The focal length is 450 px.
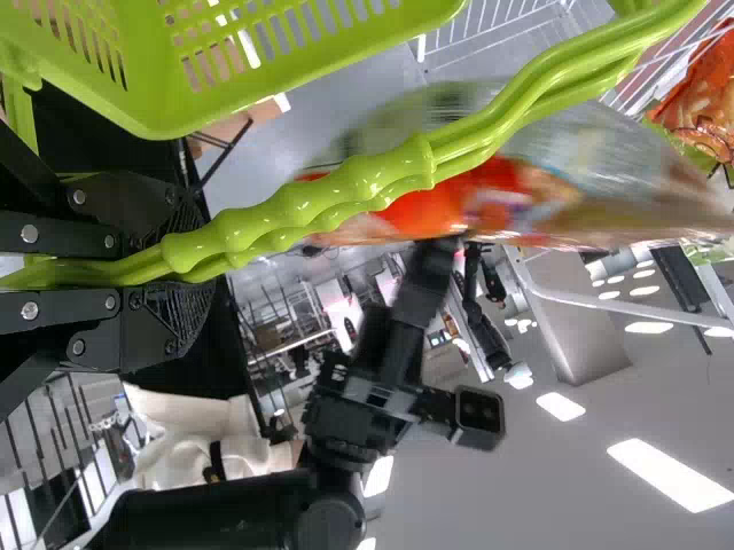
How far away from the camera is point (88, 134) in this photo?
46.25 inches

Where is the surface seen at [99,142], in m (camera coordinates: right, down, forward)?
(-0.707, -0.340, 1.183)

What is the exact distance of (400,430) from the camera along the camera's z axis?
0.420 metres

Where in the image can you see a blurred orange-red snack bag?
[506,198]

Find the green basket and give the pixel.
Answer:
[311, 56]

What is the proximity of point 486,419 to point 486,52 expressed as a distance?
0.616m

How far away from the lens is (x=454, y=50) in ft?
2.453

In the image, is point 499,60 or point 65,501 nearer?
point 499,60

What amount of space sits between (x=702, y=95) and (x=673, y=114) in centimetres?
5.3

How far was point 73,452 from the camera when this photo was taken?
19.042 feet

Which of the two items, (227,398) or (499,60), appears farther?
(227,398)

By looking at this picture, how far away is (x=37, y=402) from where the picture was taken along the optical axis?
561.0cm

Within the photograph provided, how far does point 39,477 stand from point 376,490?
4337 mm

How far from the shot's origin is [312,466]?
0.455 m

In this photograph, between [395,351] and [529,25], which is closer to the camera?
[395,351]

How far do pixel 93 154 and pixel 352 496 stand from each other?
3.864ft

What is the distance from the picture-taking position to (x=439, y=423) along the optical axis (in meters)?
0.390

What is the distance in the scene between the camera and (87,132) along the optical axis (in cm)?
117.1

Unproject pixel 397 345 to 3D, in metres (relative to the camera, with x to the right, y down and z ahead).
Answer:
(0.024, 0.057, 0.346)
